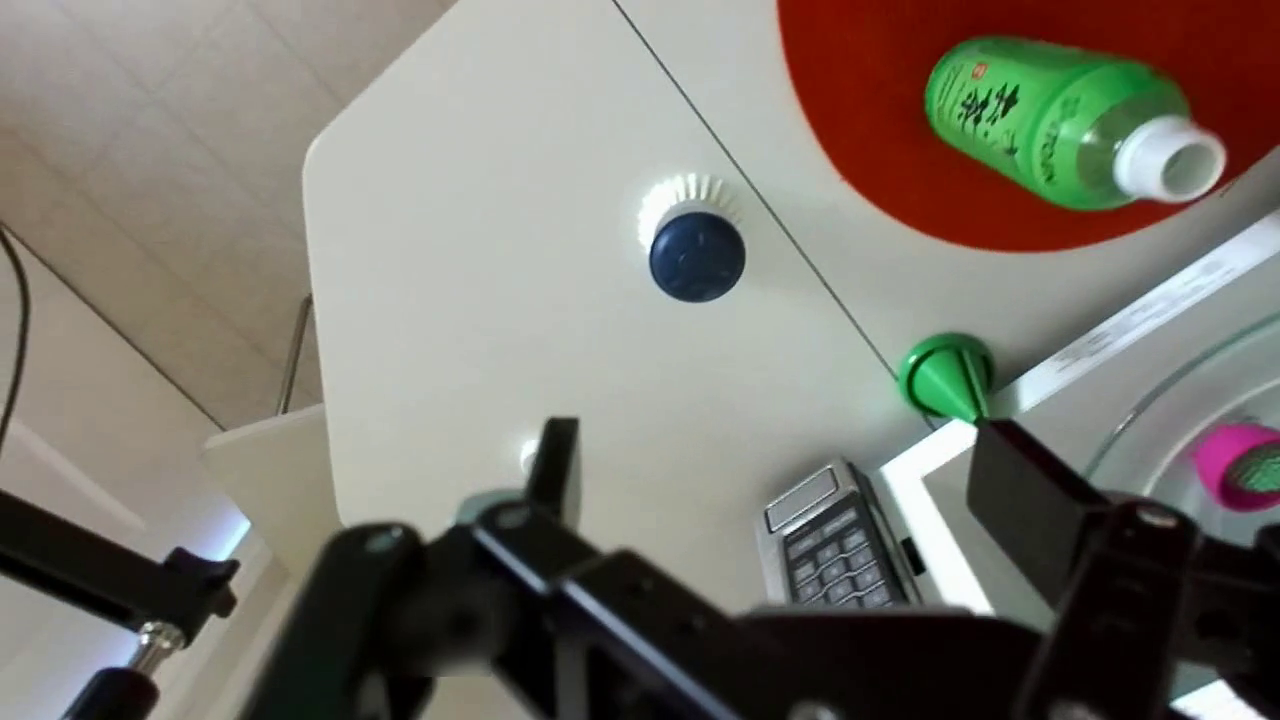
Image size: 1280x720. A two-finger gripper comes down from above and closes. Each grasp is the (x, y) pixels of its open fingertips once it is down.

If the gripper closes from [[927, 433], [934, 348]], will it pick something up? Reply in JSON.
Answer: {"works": false, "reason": "slips"}

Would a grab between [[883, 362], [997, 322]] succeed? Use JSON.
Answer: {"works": false, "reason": "misses"}

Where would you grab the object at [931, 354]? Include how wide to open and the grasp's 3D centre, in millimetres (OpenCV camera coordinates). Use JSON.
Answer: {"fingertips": [[899, 403], [1006, 361]], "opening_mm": 79, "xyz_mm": [226, 15, 536]}

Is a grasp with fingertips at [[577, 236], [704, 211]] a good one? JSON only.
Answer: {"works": false, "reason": "finger_hits_object"}

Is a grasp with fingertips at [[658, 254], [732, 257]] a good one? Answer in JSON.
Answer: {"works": false, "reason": "too_narrow"}

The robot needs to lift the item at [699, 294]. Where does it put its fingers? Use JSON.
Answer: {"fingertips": [[632, 257], [758, 234]]}

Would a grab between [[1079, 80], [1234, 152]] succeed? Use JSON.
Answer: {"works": true}

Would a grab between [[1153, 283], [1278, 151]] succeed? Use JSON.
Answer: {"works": false, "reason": "misses"}

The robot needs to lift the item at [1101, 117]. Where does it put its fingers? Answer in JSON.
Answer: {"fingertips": [[1103, 230], [1228, 87]]}

